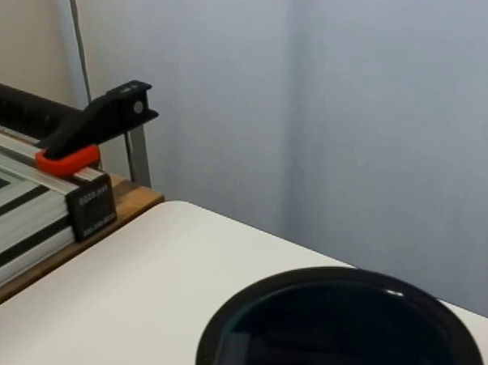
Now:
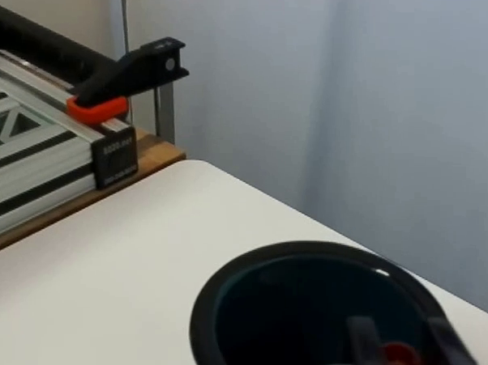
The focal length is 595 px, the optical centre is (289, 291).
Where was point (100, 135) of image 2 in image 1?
[73, 186]
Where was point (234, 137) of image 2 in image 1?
[208, 176]
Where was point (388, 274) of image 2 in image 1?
[401, 294]
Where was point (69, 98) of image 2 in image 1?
[37, 152]
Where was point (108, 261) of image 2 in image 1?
[96, 316]
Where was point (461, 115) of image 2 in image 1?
[432, 127]
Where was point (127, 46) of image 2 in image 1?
[91, 98]
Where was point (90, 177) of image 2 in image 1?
[68, 230]
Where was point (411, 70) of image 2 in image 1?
[376, 89]
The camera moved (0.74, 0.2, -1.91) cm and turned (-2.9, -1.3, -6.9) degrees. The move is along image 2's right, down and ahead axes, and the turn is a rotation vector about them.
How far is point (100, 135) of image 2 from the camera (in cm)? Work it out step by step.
Same point in image 1: (73, 186)
Lens distortion: small
With the camera's turn undone = (73, 186) rotated by (2.9, 1.3, 6.9) degrees = (102, 131)
Disparity in y = 131 − 135 = -4 px, too small to triangulate
Depth by eye ≈ 41.1 cm
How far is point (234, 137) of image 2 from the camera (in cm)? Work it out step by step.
Same point in image 1: (208, 176)
Lens distortion: small
With the camera's turn undone = (208, 176) rotated by (2.9, 1.3, 6.9) degrees = (237, 137)
Disparity in x = 237 − 234 = 3 px, too small to triangulate
Depth by eye ≈ 133.4 cm
